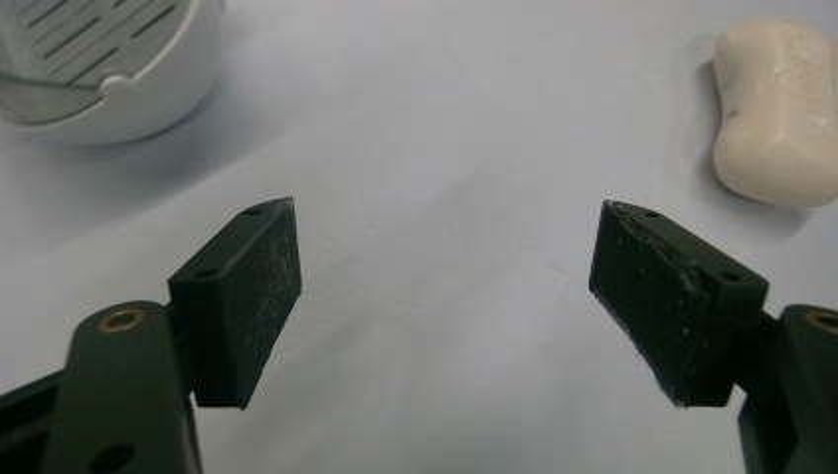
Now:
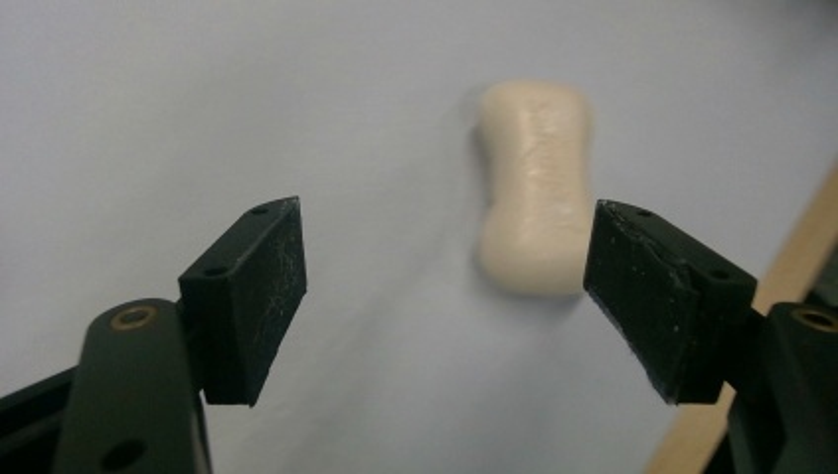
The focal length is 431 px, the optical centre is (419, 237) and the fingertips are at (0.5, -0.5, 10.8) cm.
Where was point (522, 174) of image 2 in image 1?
[775, 88]
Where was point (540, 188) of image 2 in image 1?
[794, 101]
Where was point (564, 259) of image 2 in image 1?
[816, 163]
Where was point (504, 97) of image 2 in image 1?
[754, 28]
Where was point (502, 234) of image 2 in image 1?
[748, 137]
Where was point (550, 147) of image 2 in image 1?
[805, 70]
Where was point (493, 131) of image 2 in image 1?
[738, 56]
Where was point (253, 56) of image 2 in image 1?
out of view
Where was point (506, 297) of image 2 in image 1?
[737, 201]
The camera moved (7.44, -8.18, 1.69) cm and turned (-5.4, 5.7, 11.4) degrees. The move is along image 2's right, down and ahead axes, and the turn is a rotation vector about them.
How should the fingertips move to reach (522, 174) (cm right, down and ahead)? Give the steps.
Same point in image 1: (775, 88)
Lens distortion: small
Corrected for the turn = (775, 88) rotated by (5.4, -5.7, -11.4) degrees = (684, -9)
Shift in y = -9 − 174 = -183 px
Pixels from centre = -9 − 237 = -246 px
Depth = (focal length × move down − pixels from centre × move ahead) / shift = (431 × (-8.18) − (-246) × 1.69) / (-183) = (-3525.58 − (-415.74)) / (-183) = -3109.84 / (-183) = 17.0 cm
Right of the camera = (x − centre x) × depth / focal length = (522 − 419) × 17.0 / 431 = 4.1 cm
Down from the camera = (y − centre y) × depth / focal length = (174 − 237) × 17.0 / 431 = -2.5 cm
Offset = (right, down, depth) − fingertips = (4.1, -2.5, 17.0) − (0.5, -0.5, 10.8) = (3.6, -2.0, 6.2) cm
Between the fingers? no
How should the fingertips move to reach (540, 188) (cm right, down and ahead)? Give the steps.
Same point in image 1: (794, 101)
Lens distortion: small
Corrected for the turn = (794, 101) rotated by (5.4, -5.7, -11.4) degrees = (702, 1)
Shift in y = 1 − 188 = -187 px
Pixels from centre = 1 − 237 = -236 px
Depth = (focal length × move down − pixels from centre × move ahead) / shift = (431 × (-8.18) − (-236) × 1.69) / (-187) = (-3525.58 − (-398.84)) / (-187) = -3126.74 / (-187) = 16.7 cm
Right of the camera = (x − centre x) × depth / focal length = (540 − 419) × 16.7 / 431 = 4.7 cm
Down from the camera = (y − centre y) × depth / focal length = (188 − 237) × 16.7 / 431 = -1.9 cm
Offset = (right, down, depth) − fingertips = (4.7, -1.9, 16.7) − (0.5, -0.5, 10.8) = (4.2, -1.4, 5.9) cm
Between the fingers? no
